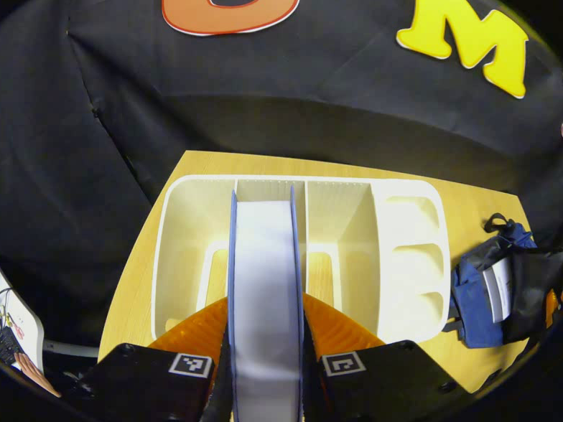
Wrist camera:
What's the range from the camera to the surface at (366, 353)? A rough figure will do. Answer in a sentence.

The camera is separated from the surface at (366, 353) by 0.07 m.

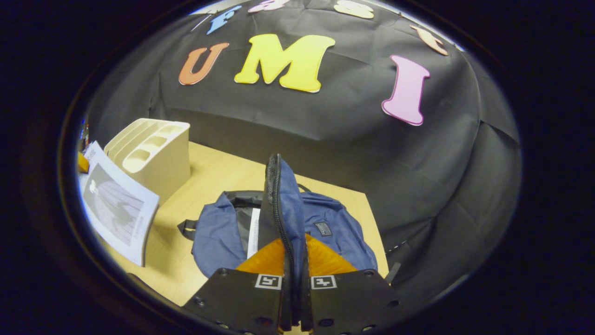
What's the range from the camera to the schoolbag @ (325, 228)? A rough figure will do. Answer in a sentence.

The camera is separated from the schoolbag @ (325, 228) by 0.35 m.

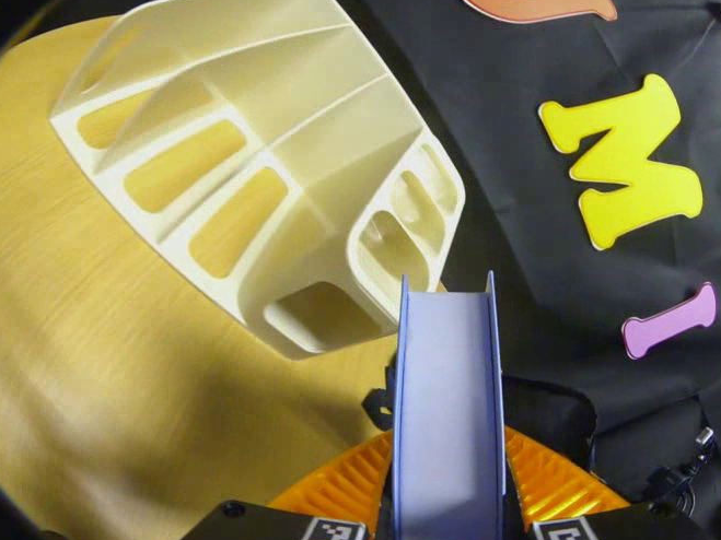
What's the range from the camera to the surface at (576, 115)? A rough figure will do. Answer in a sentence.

The camera is separated from the surface at (576, 115) by 0.47 m.

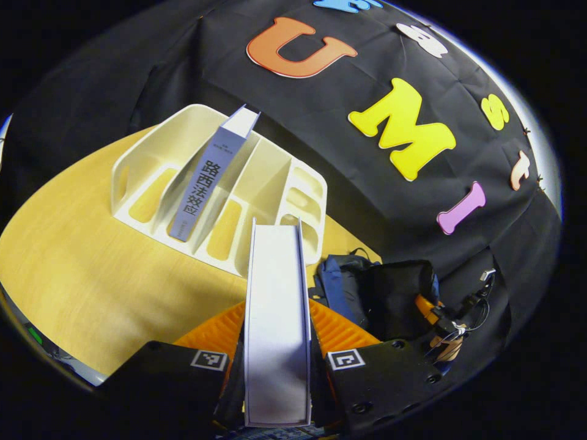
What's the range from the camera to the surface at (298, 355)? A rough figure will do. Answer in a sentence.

The camera is separated from the surface at (298, 355) by 0.08 m.

